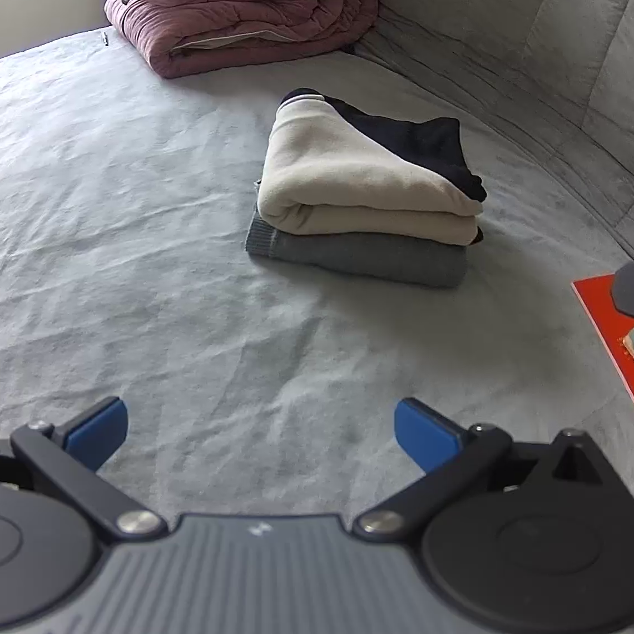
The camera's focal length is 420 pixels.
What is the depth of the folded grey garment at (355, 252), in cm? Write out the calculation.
Actual span ≈ 3.9 cm
Edge pixels: (352, 275), (359, 232)
Span in pixels = sqrt((359 - 352)^2 + (275 - 232)^2) = 44 px
Depth = focal length * actual span / span in pixels = 420 * 3.9 / 44 = 37.2 cm
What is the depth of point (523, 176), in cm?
46.9
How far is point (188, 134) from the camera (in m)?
0.531
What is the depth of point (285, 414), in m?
0.281
